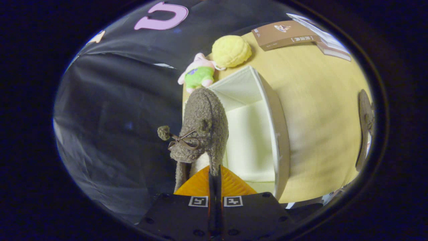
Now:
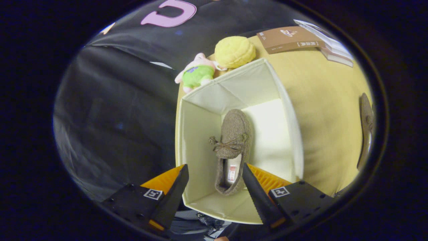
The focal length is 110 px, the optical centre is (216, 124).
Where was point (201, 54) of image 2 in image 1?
[200, 54]
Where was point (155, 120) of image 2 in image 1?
[164, 119]
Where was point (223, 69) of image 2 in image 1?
[222, 68]
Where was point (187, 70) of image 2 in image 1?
[188, 72]
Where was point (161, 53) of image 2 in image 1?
[161, 55]
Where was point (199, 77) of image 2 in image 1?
[200, 79]
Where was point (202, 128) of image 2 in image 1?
hidden
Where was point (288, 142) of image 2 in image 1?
hidden
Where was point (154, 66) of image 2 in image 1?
[157, 68]
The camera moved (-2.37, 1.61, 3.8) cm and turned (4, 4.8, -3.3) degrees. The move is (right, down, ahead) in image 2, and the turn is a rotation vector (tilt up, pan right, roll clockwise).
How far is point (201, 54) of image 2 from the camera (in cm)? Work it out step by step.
In image 1: (200, 54)
Lens distortion: too large to triangulate
Depth ≈ 47.1 cm
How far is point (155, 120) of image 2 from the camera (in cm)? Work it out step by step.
In image 1: (164, 119)
Lens distortion: too large to triangulate
Depth ≈ 57.7 cm
